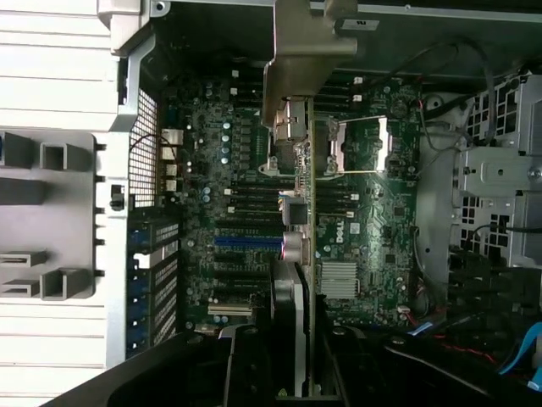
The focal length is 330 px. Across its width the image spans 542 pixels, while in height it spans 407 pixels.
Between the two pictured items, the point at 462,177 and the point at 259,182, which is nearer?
the point at 462,177

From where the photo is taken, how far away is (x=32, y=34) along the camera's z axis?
1.342ft

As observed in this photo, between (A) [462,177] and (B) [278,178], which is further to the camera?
(B) [278,178]

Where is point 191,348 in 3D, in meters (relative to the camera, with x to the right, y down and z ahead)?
(-0.022, 0.040, 0.094)

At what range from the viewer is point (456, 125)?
1.376ft

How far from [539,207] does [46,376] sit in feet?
1.996

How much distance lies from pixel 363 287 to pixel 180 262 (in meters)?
0.225

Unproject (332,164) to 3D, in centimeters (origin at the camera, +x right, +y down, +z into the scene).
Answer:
(7.4, -5.1, 39.6)

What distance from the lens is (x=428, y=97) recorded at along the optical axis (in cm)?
41.5

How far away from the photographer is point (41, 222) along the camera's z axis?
0.413 metres

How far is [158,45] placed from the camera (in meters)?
0.274

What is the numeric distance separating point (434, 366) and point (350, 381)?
0.026 metres

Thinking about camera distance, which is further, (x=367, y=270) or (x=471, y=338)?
(x=367, y=270)

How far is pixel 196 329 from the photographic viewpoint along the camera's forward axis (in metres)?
0.395

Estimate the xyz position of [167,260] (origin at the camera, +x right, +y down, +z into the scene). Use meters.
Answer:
(-0.108, 0.055, 0.348)

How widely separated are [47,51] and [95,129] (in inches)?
4.44

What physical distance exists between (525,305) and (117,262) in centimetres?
38.2

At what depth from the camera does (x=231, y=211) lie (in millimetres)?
381

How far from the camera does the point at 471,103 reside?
406 mm

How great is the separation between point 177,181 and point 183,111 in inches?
3.28

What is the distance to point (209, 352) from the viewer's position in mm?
98
